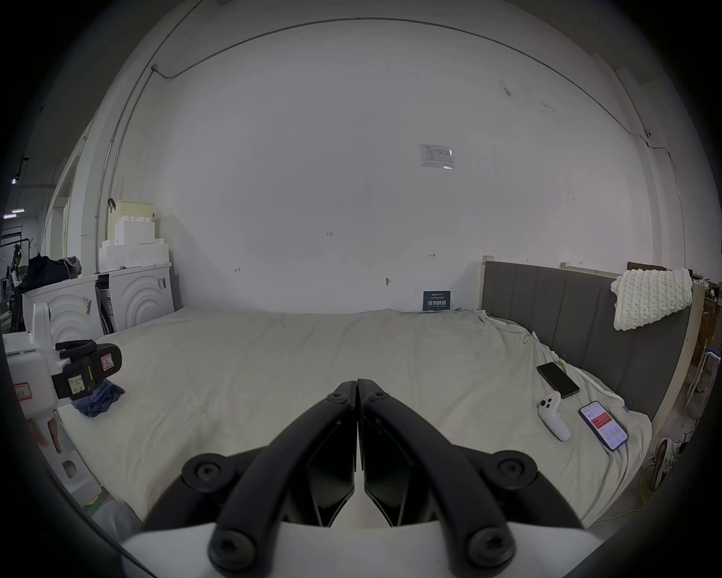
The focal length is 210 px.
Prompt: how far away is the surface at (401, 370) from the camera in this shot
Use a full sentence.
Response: The distance between the camera and the surface at (401, 370) comes out to 0.59 m.

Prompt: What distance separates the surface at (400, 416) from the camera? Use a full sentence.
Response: The picture puts the surface at (400, 416) at a depth of 0.07 m.

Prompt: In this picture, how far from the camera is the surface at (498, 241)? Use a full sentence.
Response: The surface at (498, 241) has a depth from the camera of 1.19 m.

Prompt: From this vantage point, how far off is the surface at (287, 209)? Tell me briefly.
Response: The depth at the surface at (287, 209) is 1.20 m.

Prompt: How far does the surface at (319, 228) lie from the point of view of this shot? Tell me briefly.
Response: The surface at (319, 228) is at a depth of 1.21 m.

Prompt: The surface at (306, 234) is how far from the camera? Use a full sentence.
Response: The distance from the camera to the surface at (306, 234) is 1.22 m.

